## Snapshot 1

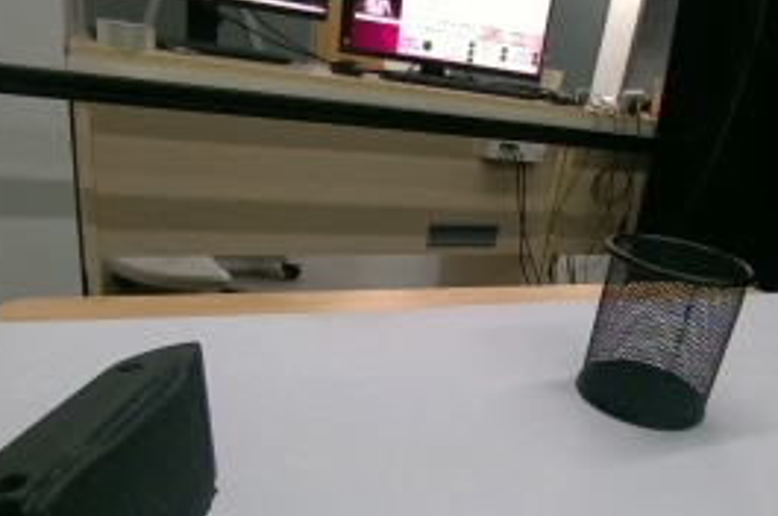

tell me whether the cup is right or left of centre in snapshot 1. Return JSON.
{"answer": "right"}
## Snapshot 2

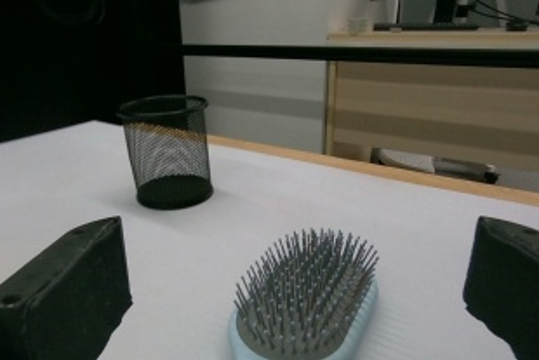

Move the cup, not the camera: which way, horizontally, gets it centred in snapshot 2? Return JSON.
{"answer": "right"}
